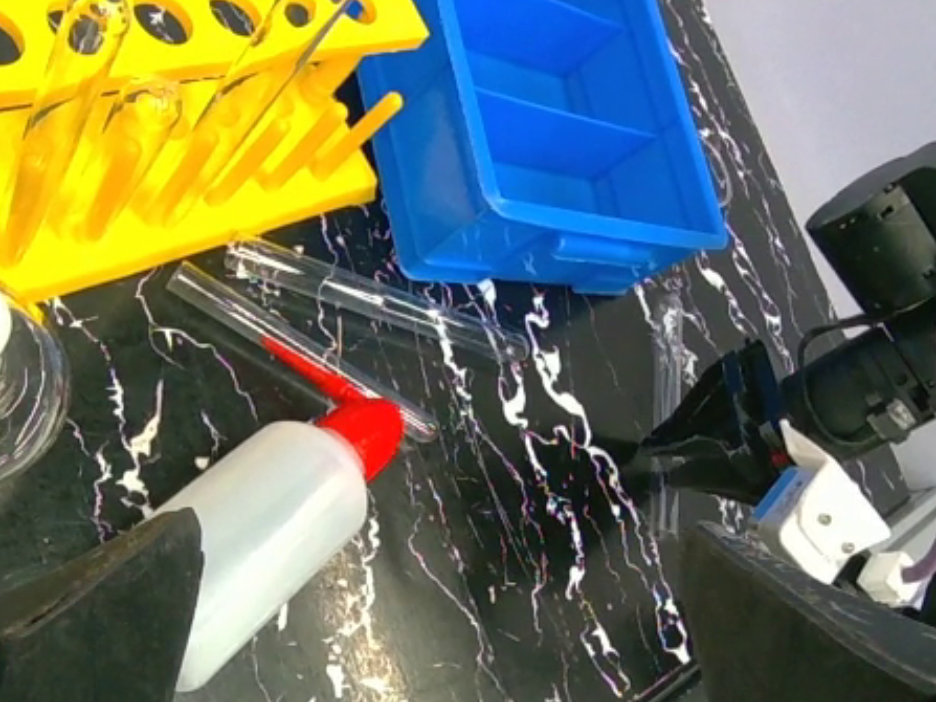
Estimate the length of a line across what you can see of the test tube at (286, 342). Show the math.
True size ≈ 14.9 cm
Edge pixels: (174, 272), (437, 437)
Apparent size = √((437 - 174)² + (437 - 272)²) = 310 px
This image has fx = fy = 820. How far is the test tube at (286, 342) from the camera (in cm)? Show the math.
Distance = focal length · true size / apparent size = 820 · 14.9 / 310 = 39.4 cm
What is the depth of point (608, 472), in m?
0.504
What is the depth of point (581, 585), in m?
0.463
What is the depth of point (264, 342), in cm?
37.4
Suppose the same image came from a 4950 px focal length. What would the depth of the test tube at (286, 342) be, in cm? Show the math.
Distance = focal length · true size / apparent size = 4950 · 14.9 / 310 = 237.9 cm
